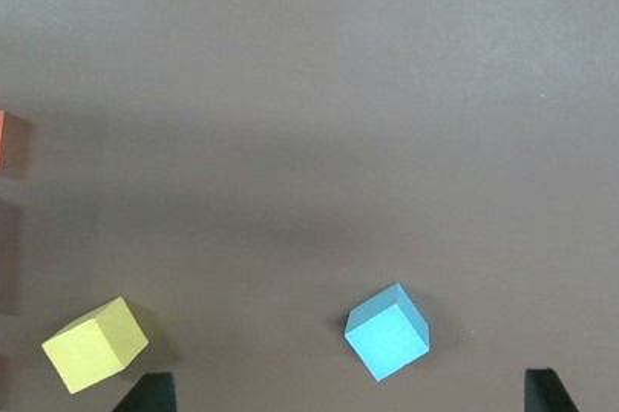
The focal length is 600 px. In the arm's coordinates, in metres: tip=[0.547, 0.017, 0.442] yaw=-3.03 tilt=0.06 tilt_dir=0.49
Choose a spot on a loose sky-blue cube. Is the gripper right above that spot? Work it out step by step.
Loose sky-blue cube: pixel (388, 331)
Where the gripper would land: (399, 159)
Offset right in the picture ≈ -0.010 m
Offset up in the picture ≈ -0.160 m
Picture right, in the arm's axes = (cos(yaw), sin(yaw)) = (cos(-3.03), sin(-3.03)) = (-0.994, -0.111)
Picture up, in the arm's axes = (-sin(yaw), cos(yaw)) = (0.111, -0.994)
Move = offset right · picture right + offset up · picture up = -0.010 · (-0.994, -0.111) + (-0.160) · (0.111, -0.994) = (-0.008, 0.160) m
New position = tip + move = (0.547, 0.017) + (-0.008, 0.160) = (0.539, 0.177) m
Length of the move = √((-0.008)² + 0.160²) = 0.160 m
Lined up (within 0.02 m)? 0.160 ≥ 0.02, so no
